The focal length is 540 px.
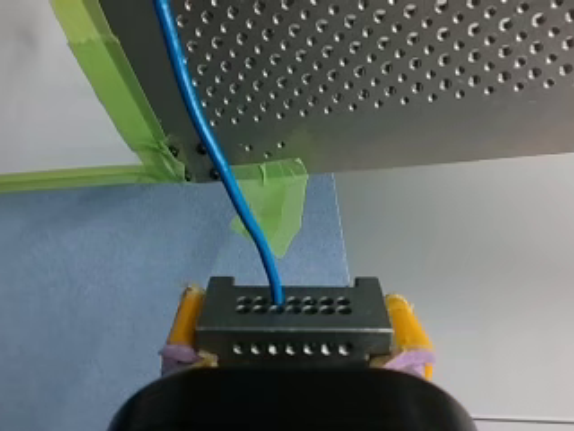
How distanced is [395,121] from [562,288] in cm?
40.1

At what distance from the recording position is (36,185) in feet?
1.906

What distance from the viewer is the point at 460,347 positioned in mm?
728

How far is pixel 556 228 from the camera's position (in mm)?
651

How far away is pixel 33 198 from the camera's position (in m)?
0.659

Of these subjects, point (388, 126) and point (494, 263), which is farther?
point (494, 263)

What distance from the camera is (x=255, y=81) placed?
0.431m

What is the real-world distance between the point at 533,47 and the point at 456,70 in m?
0.052

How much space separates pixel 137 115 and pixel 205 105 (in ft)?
0.214

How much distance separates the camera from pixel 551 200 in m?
0.637

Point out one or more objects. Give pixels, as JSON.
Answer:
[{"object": "blue cable", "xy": [216, 149]}]

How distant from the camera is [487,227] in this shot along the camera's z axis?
65.8 centimetres

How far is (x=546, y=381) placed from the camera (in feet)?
2.406

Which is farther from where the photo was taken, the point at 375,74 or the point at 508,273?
the point at 508,273

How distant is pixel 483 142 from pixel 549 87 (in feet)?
0.208

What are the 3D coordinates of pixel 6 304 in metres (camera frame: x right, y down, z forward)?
(-0.372, 0.118, 0.717)

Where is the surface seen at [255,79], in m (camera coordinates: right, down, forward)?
(-0.025, -0.106, 0.427)

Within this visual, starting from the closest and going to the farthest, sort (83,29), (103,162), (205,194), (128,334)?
(83,29) < (103,162) < (205,194) < (128,334)
